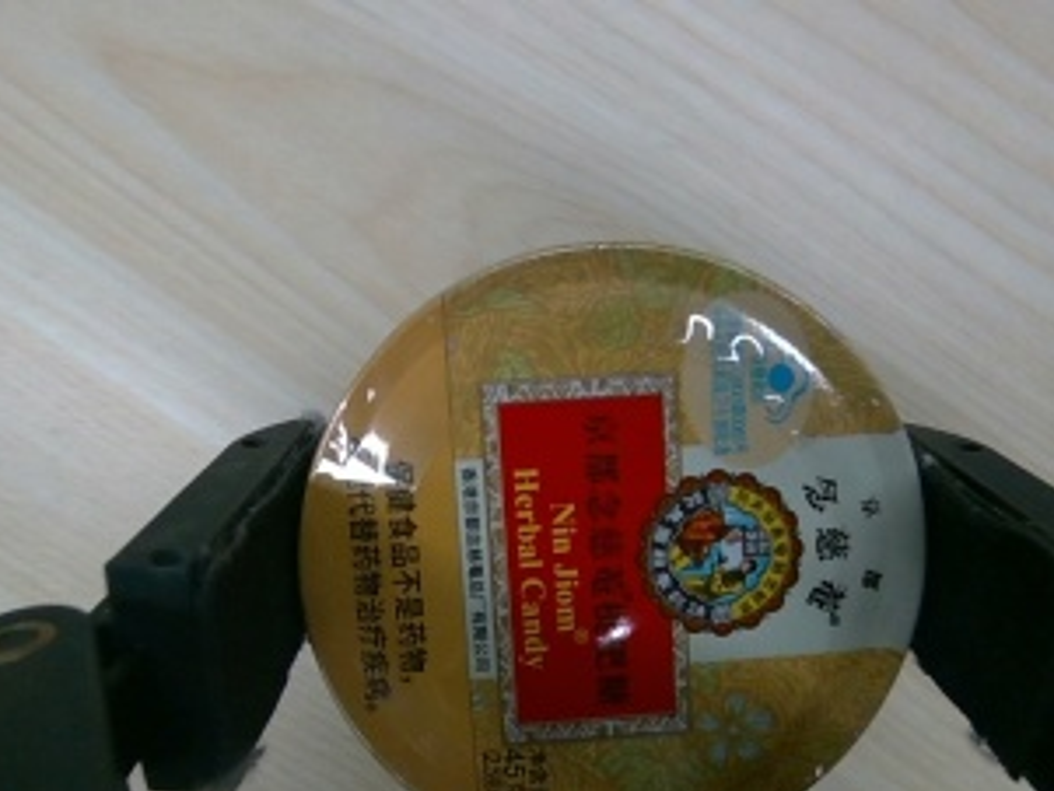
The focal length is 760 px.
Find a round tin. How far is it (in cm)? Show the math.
Pixel: (614, 505)
Opposite edges: (302, 540), (922, 540)
Size in pixels = 922 - 302 = 620 px
Real size ≈ 5.9 cm
Distance = focal length · real size / size in pixels = 760 · 5.9 / 620 = 7.2 cm
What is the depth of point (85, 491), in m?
0.14
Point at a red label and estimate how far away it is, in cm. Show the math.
Pixel: (583, 446)
Opposite edges: (581, 401), (595, 719)
Size in pixels = √((595 - 581)² + (719 - 401)²) = 318 px
Real size ≈ 3.1 cm
Distance = focal length · real size / size in pixels = 760 · 3.1 / 318 = 7.4 cm
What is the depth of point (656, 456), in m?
0.07
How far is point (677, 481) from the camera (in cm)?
7.1
